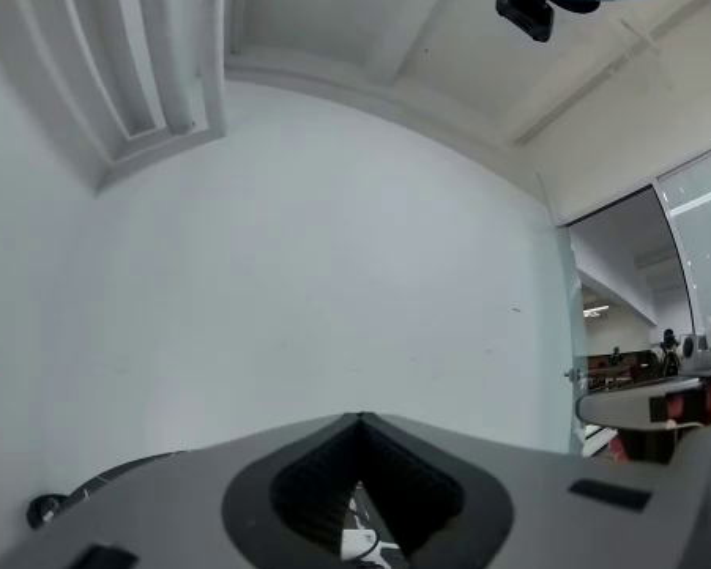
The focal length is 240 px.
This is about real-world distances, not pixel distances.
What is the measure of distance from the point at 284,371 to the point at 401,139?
1.358 meters

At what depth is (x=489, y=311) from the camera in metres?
1.143

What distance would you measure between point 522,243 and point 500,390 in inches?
37.93

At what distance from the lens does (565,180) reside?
1571 millimetres

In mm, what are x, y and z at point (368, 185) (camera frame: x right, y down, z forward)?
(60, -480, 1103)

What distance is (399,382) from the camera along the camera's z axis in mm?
904

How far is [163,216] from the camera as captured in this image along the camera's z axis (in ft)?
2.554

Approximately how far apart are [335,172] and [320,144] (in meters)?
0.184

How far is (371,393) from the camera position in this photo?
33.81 inches

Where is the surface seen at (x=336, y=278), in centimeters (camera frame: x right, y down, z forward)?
(-7.5, -2.6, 94.1)

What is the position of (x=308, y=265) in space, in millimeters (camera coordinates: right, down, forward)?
(-185, -75, 918)

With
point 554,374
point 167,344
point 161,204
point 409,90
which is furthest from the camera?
point 409,90

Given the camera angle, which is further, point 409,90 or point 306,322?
point 409,90

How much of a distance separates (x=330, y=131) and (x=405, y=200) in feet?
1.754

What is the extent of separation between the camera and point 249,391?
73.5 centimetres

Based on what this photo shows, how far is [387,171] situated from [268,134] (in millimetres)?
609

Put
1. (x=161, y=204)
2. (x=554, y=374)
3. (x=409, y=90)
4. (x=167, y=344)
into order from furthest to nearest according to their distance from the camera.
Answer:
(x=409, y=90), (x=554, y=374), (x=161, y=204), (x=167, y=344)

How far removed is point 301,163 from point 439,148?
2.939 feet

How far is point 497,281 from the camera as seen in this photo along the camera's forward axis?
1215mm

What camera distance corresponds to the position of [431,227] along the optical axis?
3.798 ft

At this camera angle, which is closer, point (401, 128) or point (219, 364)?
point (219, 364)

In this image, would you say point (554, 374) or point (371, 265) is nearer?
point (371, 265)

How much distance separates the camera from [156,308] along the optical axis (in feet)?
2.309
